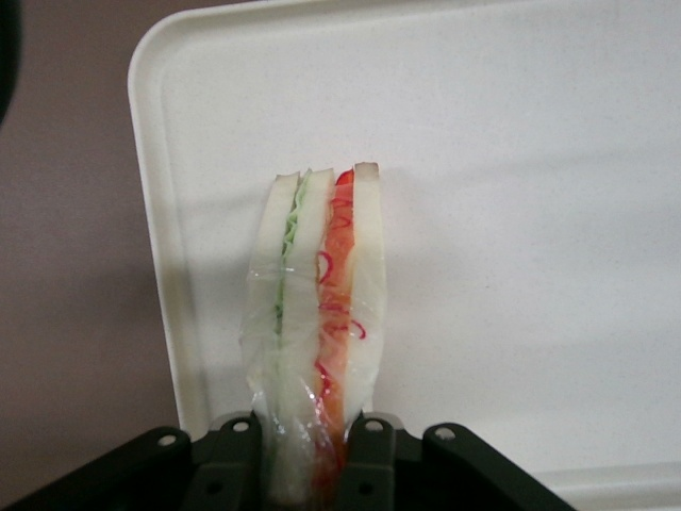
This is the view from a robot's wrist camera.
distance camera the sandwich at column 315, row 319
Its depth is about 0.141 metres.

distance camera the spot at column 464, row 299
Its depth is about 0.211 metres.

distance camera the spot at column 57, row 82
Its depth is about 0.207 metres.

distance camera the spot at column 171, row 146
Its depth is about 0.207 metres.

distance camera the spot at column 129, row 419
Its depth is about 0.225 metres.

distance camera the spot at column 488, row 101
Its depth is about 0.200 metres.

